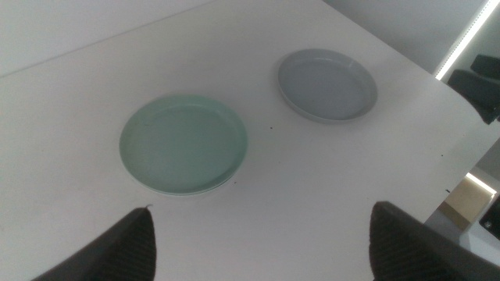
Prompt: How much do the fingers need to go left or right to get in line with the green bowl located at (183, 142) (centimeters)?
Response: 10.4 cm left.

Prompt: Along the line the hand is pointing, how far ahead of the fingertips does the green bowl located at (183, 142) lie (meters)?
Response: 0.404 m.

